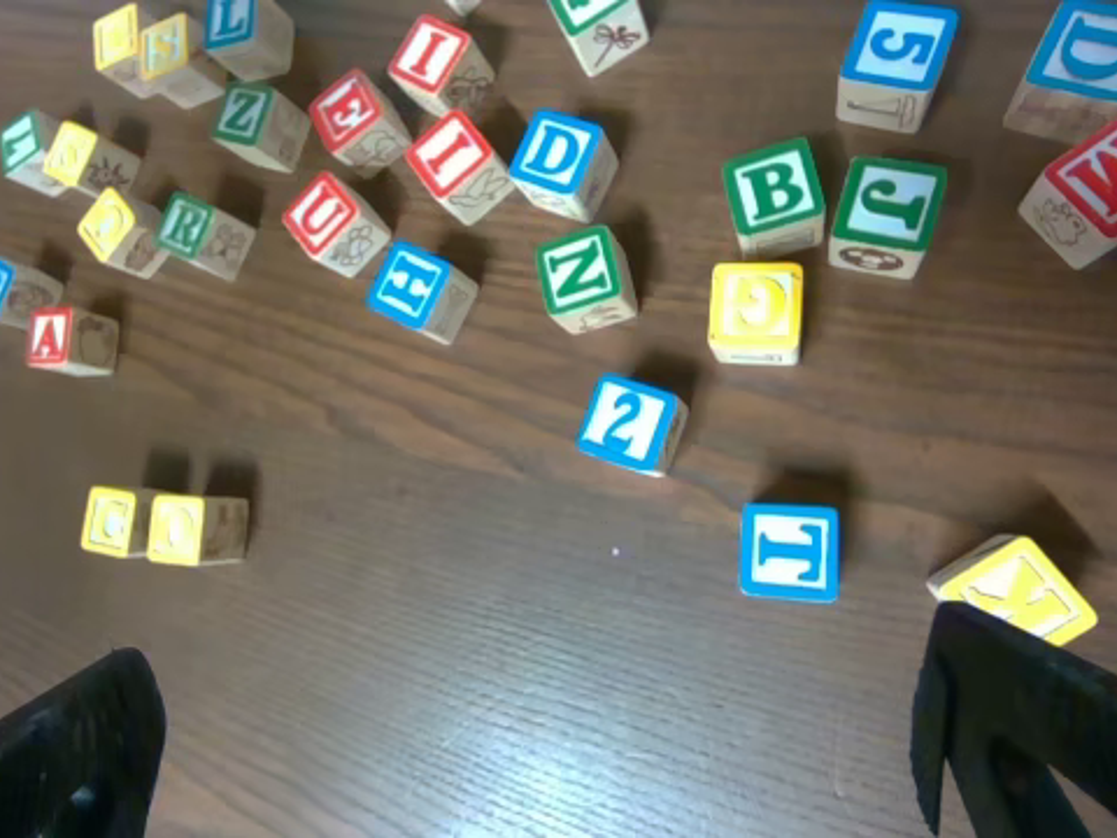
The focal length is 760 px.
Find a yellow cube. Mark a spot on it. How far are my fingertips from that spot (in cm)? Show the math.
Where the fingertips would meet: at (514, 692), depth ≈ 9.5 cm
Yellow cube: at (759, 289), depth ≈ 26.0 cm
Forward = object depth - fingertip depth = 26.0 - 9.5 = 16.5 cm
Right of the fingertips ≈ 8.4 cm
Down from the fingertips ≈ -7.8 cm
Distance = √(forward² + right² + down²) = √(16.5² + 8.4² + (-7.8)²) = 20.1 cm
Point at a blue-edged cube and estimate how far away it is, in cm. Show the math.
Location: (422, 294)
Edge pixels: (381, 272), (466, 315)
Span in the image = √((466 - 381)² + (315 - 272)²) = 95 px
Physical span ≈ 4.0 cm
Distance from the camera = focal length × physical span / span in the image = 760 × 4.0 / 95 = 32.0 cm
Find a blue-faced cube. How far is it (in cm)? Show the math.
Location: (790, 534)
Edge pixels: (741, 554), (838, 554)
Span in the image = 838 - 741 = 97 px
Physical span ≈ 3.0 cm
Distance from the camera = focal length × physical span / span in the image = 760 × 3.0 / 97 = 23.5 cm
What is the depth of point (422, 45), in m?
0.324
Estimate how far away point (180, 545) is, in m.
0.333
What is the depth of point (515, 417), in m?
0.318
